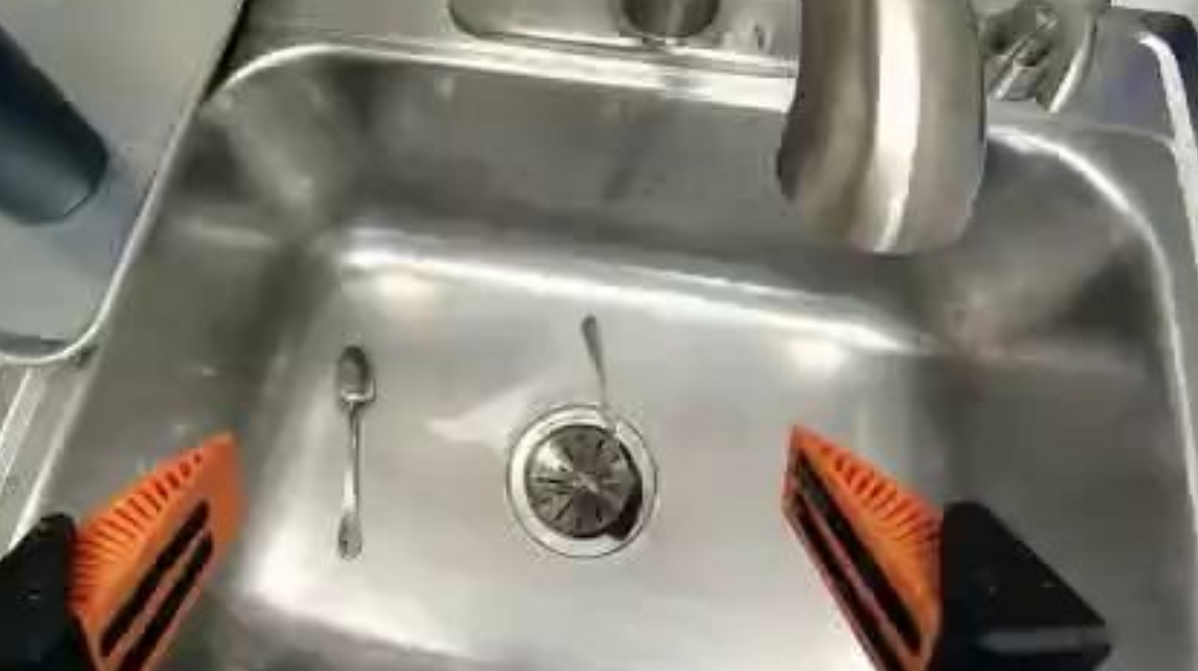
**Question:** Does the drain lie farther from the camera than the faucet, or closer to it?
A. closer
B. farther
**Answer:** B. farther

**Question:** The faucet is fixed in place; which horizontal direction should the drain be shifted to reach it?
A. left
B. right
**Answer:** B. right

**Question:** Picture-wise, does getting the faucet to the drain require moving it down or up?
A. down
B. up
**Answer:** A. down

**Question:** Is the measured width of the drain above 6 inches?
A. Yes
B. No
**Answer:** B. No

